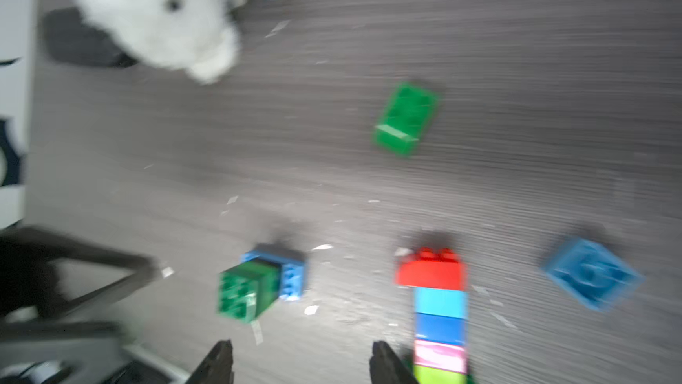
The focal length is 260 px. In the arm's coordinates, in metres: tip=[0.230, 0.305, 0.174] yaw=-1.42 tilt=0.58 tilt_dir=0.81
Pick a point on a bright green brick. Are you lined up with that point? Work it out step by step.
Bright green brick: pixel (444, 383)
Going straight down, the gripper lands at: (372, 259)
Gap right in the picture ≈ 0.058 m
Gap up in the picture ≈ -0.077 m
Picture right, in the arm's axes = (cos(yaw), sin(yaw)) = (cos(-1.42), sin(-1.42)) = (0.150, -0.989)
Picture up, in the arm's axes = (-sin(yaw), cos(yaw)) = (0.989, 0.150)
Move = gap right * picture right + gap up * picture up = 0.058 * (0.150, -0.989) + (-0.077) * (0.989, 0.150) = (-0.067, -0.069) m
Target = tip + move = (0.230, 0.305) + (-0.067, -0.069) = (0.163, 0.236) m
Distance to move = sqrt((-0.067)^2 + (-0.069)^2) = 0.096 m
Lined up (within 0.02 m)? 0.096 >= 0.02, so no
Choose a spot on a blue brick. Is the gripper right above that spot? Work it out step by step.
Blue brick: pixel (585, 268)
Going straight down, the gripper lands at: (372, 259)
Gap right in the picture ≈ 0.145 m
Gap up in the picture ≈ 0.009 m (measured parallel to the ground, though from here the point appears below the landing spot)
Picture right, in the arm's axes = (cos(yaw), sin(yaw)) = (cos(-1.42), sin(-1.42)) = (0.150, -0.989)
Picture up, in the arm's axes = (-sin(yaw), cos(yaw)) = (0.989, 0.150)
Move = gap right * picture right + gap up * picture up = 0.145 * (0.150, -0.989) + 0.009 * (0.989, 0.150) = (0.031, -0.142) m
Target = tip + move = (0.230, 0.305) + (0.031, -0.142) = (0.261, 0.163) m
Distance to move = sqrt(0.031^2 + (-0.142)^2) = 0.145 m
Lined up (within 0.02 m)? 0.145 >= 0.02, so no
